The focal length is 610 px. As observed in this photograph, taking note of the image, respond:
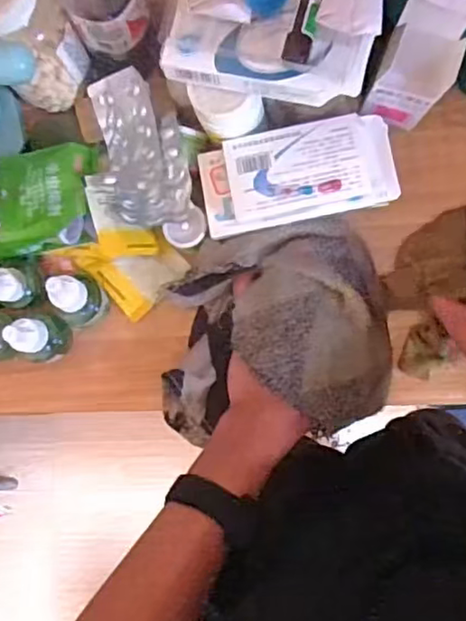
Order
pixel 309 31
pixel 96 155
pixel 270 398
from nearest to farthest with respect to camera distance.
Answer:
pixel 309 31, pixel 270 398, pixel 96 155

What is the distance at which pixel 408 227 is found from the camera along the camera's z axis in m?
0.53

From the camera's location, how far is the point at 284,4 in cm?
41.4

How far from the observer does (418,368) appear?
509 millimetres

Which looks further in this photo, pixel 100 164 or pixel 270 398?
pixel 100 164

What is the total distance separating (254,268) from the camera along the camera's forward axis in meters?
0.50

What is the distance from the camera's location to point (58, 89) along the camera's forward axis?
1.707 ft

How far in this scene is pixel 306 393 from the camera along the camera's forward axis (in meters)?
0.47

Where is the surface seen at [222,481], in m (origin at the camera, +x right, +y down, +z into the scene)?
(-0.007, 0.122, 0.435)

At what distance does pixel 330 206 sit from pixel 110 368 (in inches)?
9.48

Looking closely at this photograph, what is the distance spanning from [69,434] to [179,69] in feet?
4.19

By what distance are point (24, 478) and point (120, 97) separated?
1262mm

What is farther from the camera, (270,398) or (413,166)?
(413,166)

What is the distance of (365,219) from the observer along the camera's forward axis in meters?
0.54

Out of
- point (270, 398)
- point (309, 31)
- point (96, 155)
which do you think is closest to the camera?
point (309, 31)

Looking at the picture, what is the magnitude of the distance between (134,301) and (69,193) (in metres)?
0.11

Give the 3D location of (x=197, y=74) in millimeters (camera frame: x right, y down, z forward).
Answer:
(-26, -168, 437)

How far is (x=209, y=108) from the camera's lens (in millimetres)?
453

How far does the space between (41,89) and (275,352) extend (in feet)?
0.97

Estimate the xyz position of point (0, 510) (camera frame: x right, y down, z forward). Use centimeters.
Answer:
(-51.7, 44.4, 133.6)

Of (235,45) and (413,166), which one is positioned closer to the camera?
(235,45)

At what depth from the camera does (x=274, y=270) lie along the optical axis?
494 mm

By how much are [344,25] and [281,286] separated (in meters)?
0.19
